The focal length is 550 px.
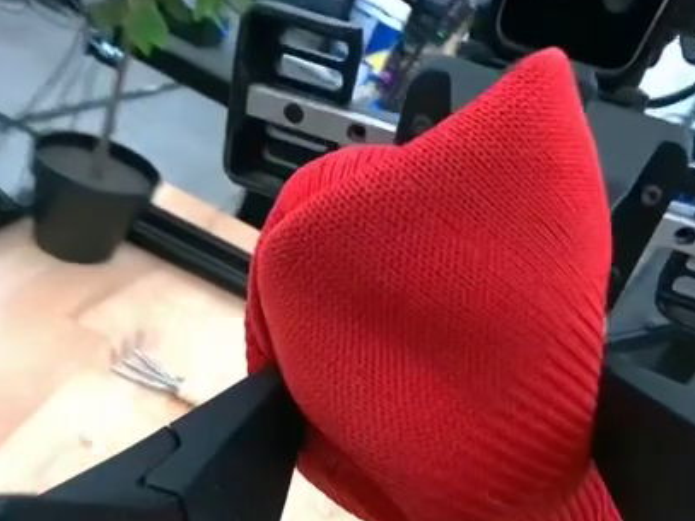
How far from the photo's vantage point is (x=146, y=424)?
1.459 ft

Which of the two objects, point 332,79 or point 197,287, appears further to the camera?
point 197,287

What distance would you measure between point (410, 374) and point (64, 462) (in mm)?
388

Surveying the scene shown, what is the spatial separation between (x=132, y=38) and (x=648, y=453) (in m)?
0.474

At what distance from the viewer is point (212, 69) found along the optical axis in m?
0.915

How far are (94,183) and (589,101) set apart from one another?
489 millimetres

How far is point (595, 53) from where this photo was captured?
0.541 feet

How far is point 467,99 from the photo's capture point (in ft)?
0.475

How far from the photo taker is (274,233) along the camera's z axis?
8.5cm

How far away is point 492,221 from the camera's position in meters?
0.079

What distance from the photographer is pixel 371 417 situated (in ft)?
0.278

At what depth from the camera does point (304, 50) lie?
0.576 ft

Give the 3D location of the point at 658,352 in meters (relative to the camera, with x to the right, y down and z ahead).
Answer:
(0.367, 0.109, 0.624)

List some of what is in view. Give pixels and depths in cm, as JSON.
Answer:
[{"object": "bunched red knit cuff", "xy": [431, 306], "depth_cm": 8.0}]

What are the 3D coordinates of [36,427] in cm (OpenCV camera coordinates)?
(-22.0, 11.9, 40.2)

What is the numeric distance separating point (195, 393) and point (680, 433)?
47.1cm

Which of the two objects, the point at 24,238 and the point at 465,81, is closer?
the point at 465,81
